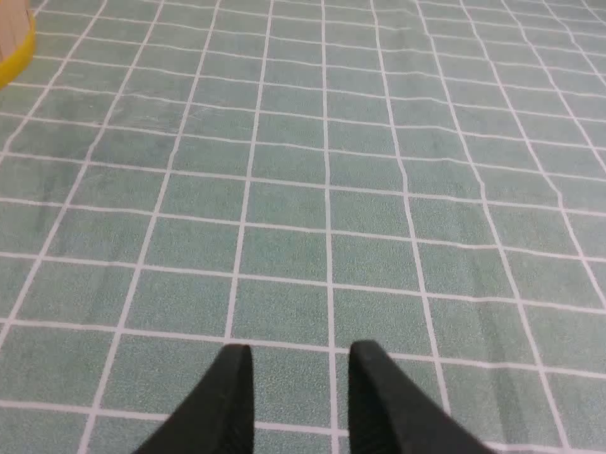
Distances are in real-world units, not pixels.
**Question:** Calculate the distance from point [361, 38] to point [543, 94].
**Answer:** ~16.0 centimeters

**Question:** which one is more distant point [419, 46] or point [139, 236]
**Answer:** point [419, 46]

**Question:** What is the depth value of point [543, 94]?
**Answer:** That's 47.3 centimeters.

**Question:** Is point [146, 37] nearer than 70 centimeters to the camera or not? Write 1 for yes and 0 for no.
**Answer:** 1

**Question:** Figure out the depth difference between point [553, 192] and the closer point [437, 273]
**Answer:** 6.6 centimeters.

**Question:** For this image, determine the depth of point [361, 38].
**Answer:** Close to 51.8 centimeters.

